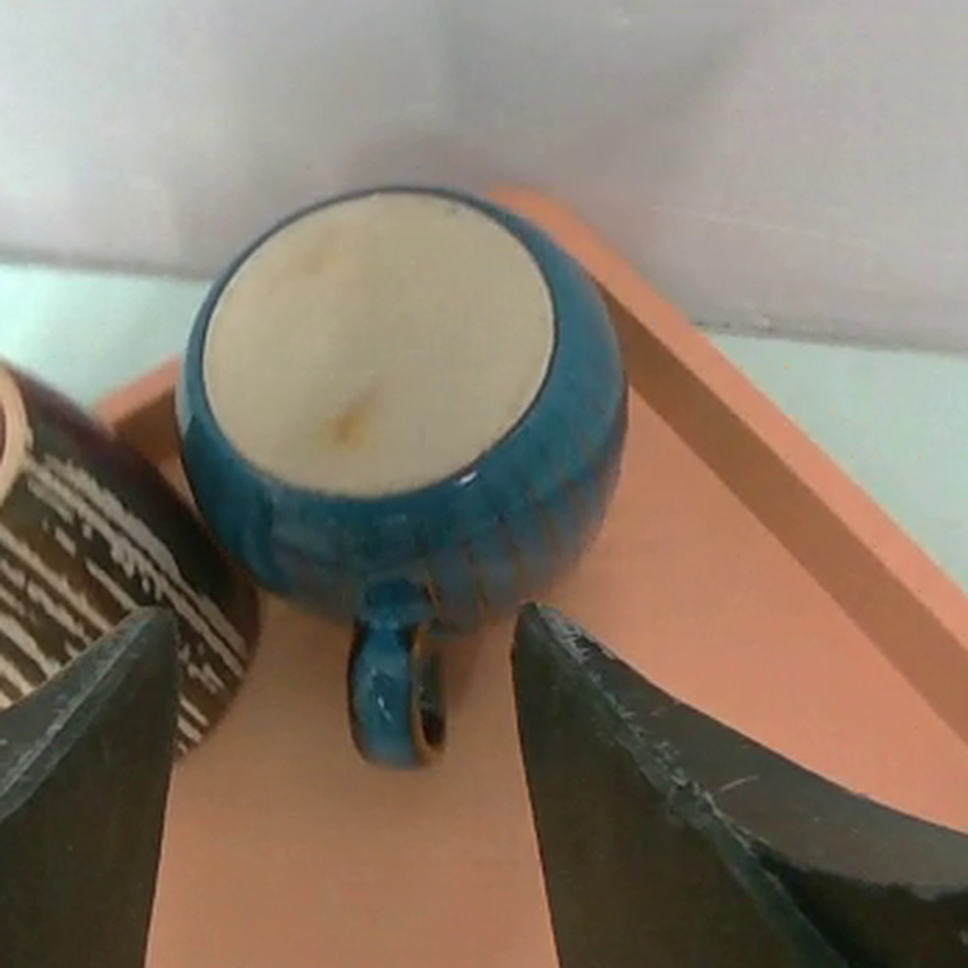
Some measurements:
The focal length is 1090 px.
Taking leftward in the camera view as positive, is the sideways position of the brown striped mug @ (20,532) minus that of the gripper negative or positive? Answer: positive
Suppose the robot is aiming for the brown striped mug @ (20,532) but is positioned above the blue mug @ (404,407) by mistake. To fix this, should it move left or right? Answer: left
